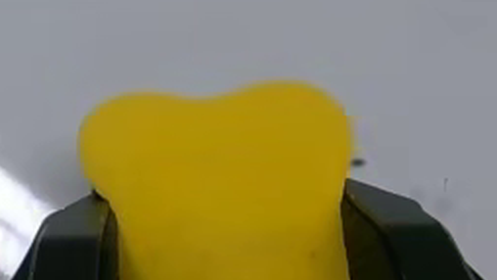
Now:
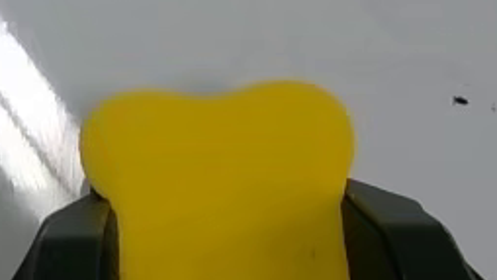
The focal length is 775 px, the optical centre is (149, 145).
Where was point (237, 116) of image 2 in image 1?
moved
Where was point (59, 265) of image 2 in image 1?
on the gripper
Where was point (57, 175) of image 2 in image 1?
out of view
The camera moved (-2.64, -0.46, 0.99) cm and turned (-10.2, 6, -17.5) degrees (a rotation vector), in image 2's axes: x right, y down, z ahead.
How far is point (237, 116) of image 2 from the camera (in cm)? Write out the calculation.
Same point in image 1: it moved, so can't triangulate
Depth by eye ≈ 10.4 cm
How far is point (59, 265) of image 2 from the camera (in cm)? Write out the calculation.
Same point in image 1: it moves with the camera, so can't triangulate
Depth by eye ≈ 8.1 cm
